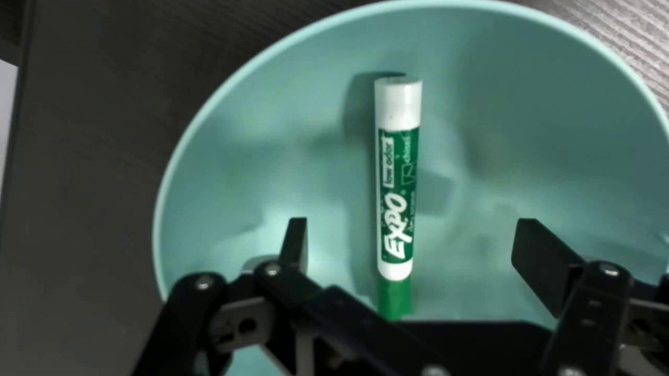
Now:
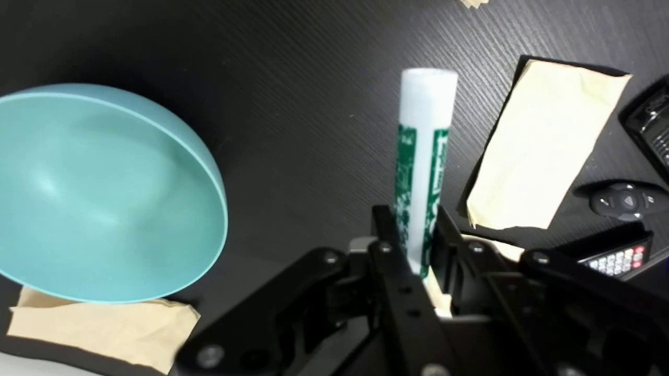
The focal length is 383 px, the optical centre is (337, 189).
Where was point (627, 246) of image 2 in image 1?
out of view
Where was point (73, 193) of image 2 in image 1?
[331, 248]
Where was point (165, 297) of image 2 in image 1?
out of view
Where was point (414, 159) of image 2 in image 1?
moved
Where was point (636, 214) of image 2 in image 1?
out of view
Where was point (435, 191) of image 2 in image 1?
moved
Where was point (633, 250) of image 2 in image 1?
out of view
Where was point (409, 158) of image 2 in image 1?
moved
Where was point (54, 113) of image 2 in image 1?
[312, 114]
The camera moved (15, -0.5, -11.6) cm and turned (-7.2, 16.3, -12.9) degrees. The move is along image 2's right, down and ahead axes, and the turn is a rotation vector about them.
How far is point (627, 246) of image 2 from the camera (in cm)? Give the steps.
Match in image 1: out of view, so can't triangulate
Depth by eye: about 41.2 cm
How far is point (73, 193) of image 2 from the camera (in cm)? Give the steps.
Match in image 1: (331, 248)
Lens distortion: small
Without the rotation = (331, 248) rotated by (7.2, -16.3, 12.9) degrees = (212, 186)
Shift in x = 212 - 73 = 139 px
Pixels from centre = 212 - 337 = -125 px
Depth = (focal length * move right - pixels from centre * move ahead) / shift = (383 * 15 - (-125) * (-11.6)) / 139 = (5745 - 1450) / 139 = 4295 / 139 = 30.9 cm
